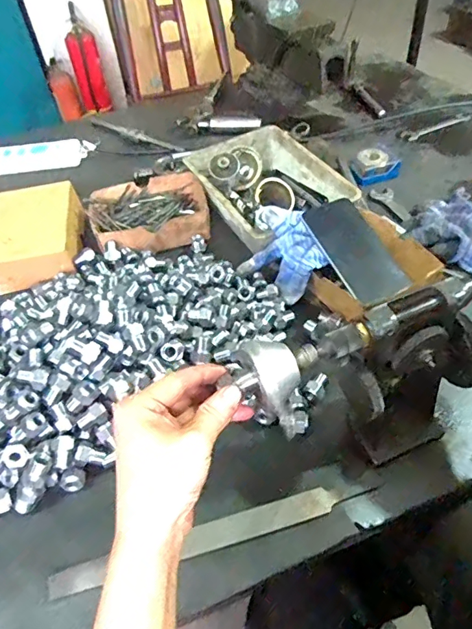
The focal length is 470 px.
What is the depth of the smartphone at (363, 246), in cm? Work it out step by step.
Edges: (322, 205), (390, 298)
True size across the view ≈ 14.5 cm
Size in the image = √((390 - 322)² + (298 - 205)²) = 115 px
Depth = focal length · true size / size in the image = 470 · 14.5 / 115 = 59.3 cm
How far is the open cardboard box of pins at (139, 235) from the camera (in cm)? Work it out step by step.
Edges: (91, 229), (208, 204)
True size across the view ≈ 18.5 cm
Size in the image = √((208 - 91)² + (229 - 204)²) = 120 px
Depth = focal length · true size / size in the image = 470 · 18.5 / 120 = 72.5 cm
